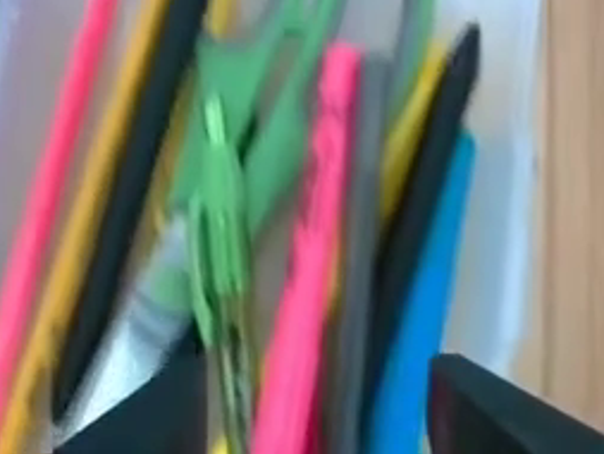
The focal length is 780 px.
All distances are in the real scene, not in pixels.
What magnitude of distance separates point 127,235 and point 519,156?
100 millimetres

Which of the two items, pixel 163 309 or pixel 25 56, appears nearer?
pixel 163 309

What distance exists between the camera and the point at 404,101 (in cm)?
20.1

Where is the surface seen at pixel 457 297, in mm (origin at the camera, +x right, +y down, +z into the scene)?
(40, 19, 206)

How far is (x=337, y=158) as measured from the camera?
0.619 ft

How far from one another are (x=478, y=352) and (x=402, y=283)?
0.106 feet

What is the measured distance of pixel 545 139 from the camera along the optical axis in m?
0.221

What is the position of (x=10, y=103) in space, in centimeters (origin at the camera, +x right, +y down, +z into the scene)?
(-8.5, -3.6, 22.1)

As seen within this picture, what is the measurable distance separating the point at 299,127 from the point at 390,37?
4.4 centimetres

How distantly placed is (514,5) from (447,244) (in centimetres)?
6.2

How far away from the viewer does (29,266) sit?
19.7 cm

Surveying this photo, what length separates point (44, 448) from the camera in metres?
0.194

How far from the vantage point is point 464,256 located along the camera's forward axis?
0.687ft

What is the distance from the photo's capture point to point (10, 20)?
0.644 ft

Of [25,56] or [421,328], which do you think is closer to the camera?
[421,328]

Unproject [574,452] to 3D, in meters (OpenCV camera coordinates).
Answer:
(0.026, 0.022, 0.076)

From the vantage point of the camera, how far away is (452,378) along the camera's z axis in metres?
0.098

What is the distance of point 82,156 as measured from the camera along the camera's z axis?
213 mm

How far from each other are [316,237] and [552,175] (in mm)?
77

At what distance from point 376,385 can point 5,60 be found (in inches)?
5.59
